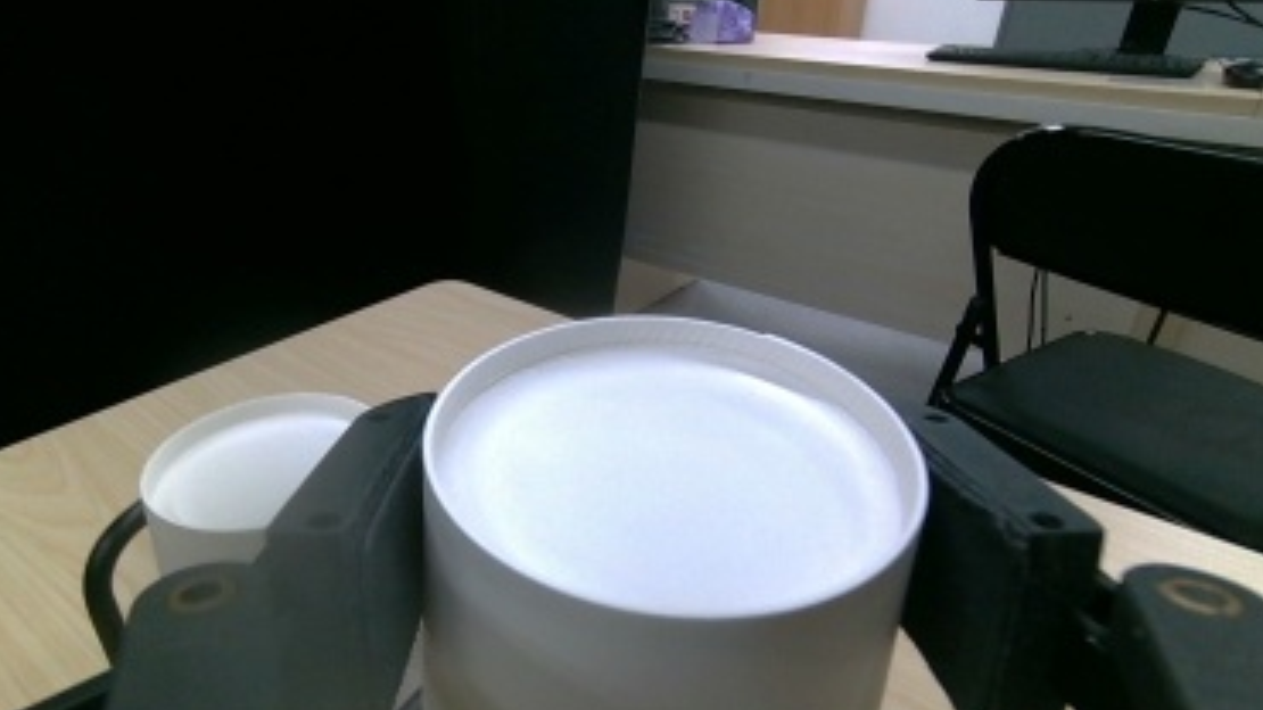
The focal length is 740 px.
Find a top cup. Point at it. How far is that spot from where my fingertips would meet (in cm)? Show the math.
Where the fingertips would meet: at (644, 445), depth ≈ 11.2 cm
Top cup: at (667, 506), depth ≈ 8.2 cm
Ahead = object depth − fingertip depth = 8.2 − 11.2 = -3.0 cm
Right of the fingertips ≈ 0.0 cm
Down from the fingertips ≈ 0.5 cm
Straight-line distance = √(ahead² + right² + down²) = √((-3.0)² + 0.0² + 0.5²) = 3.0 cm
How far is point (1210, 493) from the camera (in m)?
0.762
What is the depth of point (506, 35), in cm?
113.8
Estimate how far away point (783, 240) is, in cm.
157.2
